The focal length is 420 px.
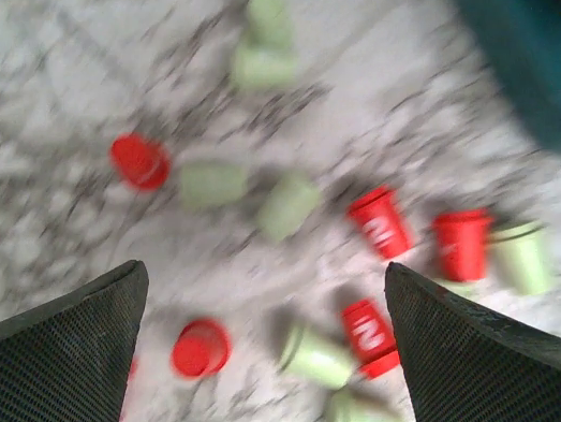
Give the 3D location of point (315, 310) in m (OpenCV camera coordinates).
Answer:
(0.024, 0.068, 0.285)

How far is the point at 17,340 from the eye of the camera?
3.06 inches

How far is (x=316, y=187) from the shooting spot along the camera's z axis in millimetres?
301

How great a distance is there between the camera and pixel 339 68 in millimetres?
317

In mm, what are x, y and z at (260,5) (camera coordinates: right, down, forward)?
(-14, -138, 284)

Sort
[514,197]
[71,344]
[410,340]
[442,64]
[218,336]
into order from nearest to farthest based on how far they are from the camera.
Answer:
[71,344], [410,340], [218,336], [514,197], [442,64]

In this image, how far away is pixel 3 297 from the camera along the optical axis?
0.298m

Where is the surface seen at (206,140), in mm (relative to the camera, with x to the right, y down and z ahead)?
(-55, -52, 312)

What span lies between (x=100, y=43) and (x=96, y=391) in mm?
306

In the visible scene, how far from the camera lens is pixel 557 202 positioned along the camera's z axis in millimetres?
290

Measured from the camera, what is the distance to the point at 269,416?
273 mm

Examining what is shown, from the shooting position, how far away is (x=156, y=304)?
0.954 ft

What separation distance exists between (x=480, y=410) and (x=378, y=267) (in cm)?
20.7

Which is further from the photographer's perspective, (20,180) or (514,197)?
(20,180)

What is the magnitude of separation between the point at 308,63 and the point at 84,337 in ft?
0.888

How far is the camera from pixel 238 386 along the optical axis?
0.911 feet

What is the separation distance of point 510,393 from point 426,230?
22.8 centimetres

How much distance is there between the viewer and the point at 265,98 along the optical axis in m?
0.316

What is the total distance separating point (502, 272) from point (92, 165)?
0.298m

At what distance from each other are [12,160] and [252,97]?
7.57 inches

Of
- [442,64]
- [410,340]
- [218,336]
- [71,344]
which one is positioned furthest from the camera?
[442,64]

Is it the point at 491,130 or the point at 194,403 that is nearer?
the point at 194,403

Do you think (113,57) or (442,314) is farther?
(113,57)
